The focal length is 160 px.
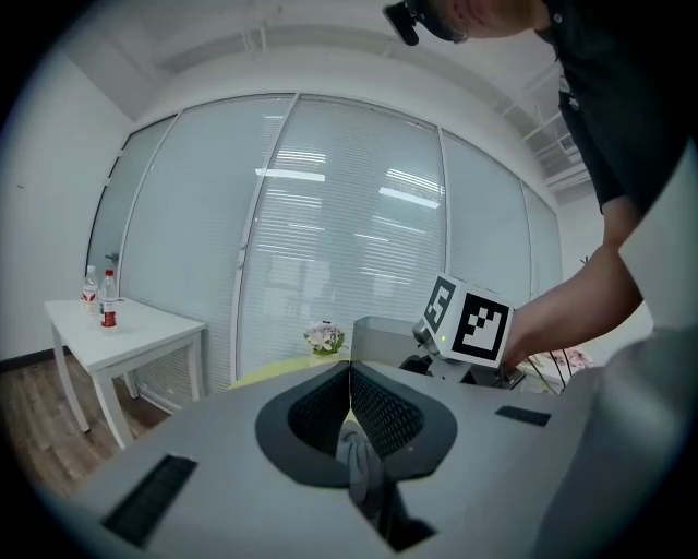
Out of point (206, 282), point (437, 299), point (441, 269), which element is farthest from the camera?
point (441, 269)

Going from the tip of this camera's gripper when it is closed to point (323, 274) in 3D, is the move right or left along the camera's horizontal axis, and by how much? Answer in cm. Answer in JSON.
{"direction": "left", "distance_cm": 14.0}

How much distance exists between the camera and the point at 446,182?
0.90 metres

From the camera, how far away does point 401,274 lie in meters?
0.84

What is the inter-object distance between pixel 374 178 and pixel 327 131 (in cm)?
44.5

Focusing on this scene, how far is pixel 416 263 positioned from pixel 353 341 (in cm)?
59.3

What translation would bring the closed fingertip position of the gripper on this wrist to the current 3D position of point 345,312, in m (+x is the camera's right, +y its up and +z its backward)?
(-0.035, -0.101, -0.691)

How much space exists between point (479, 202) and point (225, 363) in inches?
74.48

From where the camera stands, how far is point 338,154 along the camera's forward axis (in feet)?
2.66

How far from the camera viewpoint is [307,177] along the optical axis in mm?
784

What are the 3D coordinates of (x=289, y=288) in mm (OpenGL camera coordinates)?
(-295, -35, -767)

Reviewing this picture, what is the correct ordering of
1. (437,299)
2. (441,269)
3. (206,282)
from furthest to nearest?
(441,269) > (206,282) > (437,299)

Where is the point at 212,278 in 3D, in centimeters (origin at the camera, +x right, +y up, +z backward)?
(-69.8, 1.3, -68.7)

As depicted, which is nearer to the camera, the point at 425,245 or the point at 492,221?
the point at 425,245

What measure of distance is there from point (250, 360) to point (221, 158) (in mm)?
1169

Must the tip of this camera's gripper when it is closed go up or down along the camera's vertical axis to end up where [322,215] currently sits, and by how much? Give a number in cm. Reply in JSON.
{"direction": "up", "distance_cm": 38.8}

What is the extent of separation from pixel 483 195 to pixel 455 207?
0.37 m

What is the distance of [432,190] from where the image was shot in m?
0.88

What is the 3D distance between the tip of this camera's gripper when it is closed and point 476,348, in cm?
9.9

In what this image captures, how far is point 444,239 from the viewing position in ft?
2.90

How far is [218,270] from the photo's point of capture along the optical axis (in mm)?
695

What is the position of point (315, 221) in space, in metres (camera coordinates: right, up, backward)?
(-0.175, 0.304, -0.788)

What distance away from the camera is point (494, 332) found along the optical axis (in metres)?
0.11

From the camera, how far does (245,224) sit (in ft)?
2.33

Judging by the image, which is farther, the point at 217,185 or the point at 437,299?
the point at 217,185

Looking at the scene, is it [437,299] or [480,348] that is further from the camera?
[437,299]

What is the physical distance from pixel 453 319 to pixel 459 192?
3.953 ft
